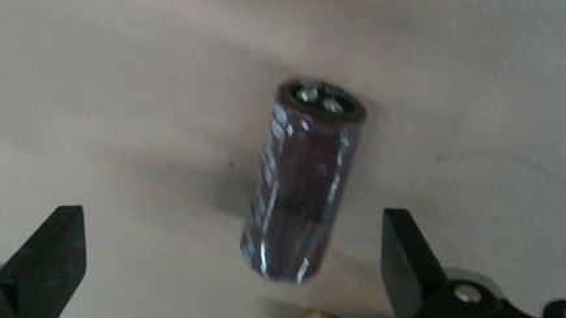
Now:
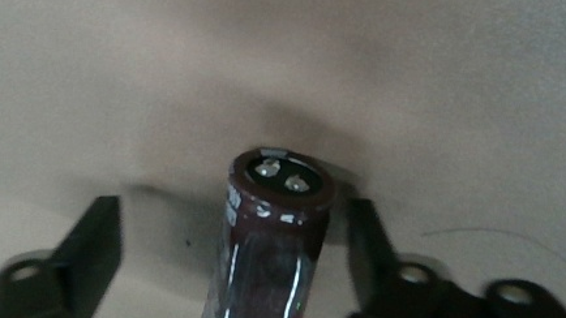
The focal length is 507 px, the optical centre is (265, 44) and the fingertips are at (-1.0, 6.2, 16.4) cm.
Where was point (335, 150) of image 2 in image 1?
[365, 84]
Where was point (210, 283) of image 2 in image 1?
[253, 195]
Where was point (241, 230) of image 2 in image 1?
[285, 142]
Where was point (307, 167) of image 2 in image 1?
[341, 96]
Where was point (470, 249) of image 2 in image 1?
[480, 171]
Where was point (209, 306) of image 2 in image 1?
[253, 213]
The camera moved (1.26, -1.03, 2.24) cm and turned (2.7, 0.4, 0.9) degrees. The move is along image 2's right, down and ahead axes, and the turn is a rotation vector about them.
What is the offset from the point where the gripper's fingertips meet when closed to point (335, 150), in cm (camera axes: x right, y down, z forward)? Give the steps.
Same point in image 1: (365, 84)
Lens distortion: small
Without the rotation = (365, 84) rotated by (-2.7, -0.4, -0.9) degrees = (363, 107)
Parallax in y = 107 − 150 = -43 px
Pixels from centre = 107 − 44 = 63 px
Depth = (focal length × move down − pixels from centre × move ahead) ÷ parallax = (507 × (-1.03) − 63 × 2.24) ÷ (-43) = (-522.21 − 141.12) ÷ (-43) = -663.33 ÷ (-43) = 15.4 cm
Right of the camera = (x − centre x) × depth ÷ focal length = (335 − 265) × 15.4 ÷ 507 = 2.1 cm
Down from the camera = (y − centre y) × depth ÷ focal length = (150 − 44) × 15.4 ÷ 507 = 3.2 cm
Offset = (right, down, depth) − fingertips = (2.1, 3.2, 15.4) − (-1.0, 6.2, 16.4) = (3.1, -3.0, -1.0) cm
Would closing now pinch that exact spot? no
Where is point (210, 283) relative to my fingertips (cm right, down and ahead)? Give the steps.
Same point in image 1: (253, 195)
Lens distortion: small
Without the rotation = (253, 195) rotated by (-2.7, -0.4, -0.9) degrees = (252, 222)
Parallax in y = 222 − 283 = -61 px
Pixels from centre = 222 − 44 = 178 px
Depth = (focal length × move down − pixels from centre × move ahead) ÷ parallax = (507 × (-1.03) − 178 × 2.24) ÷ (-61) = (-522.21 − 398.72) ÷ (-61) = -920.93 ÷ (-61) = 15.1 cm
Right of the camera = (x − centre x) × depth ÷ focal length = (210 − 265) × 15.1 ÷ 507 = -1.6 cm
Down from the camera = (y − centre y) × depth ÷ focal length = (283 − 44) × 15.1 ÷ 507 = 7.1 cm
Offset = (right, down, depth) − fingertips = (-1.6, 7.1, 15.1) − (-1.0, 6.2, 16.4) = (-0.6, 0.9, -1.3) cm
Would closing now pinch that exact spot? yes
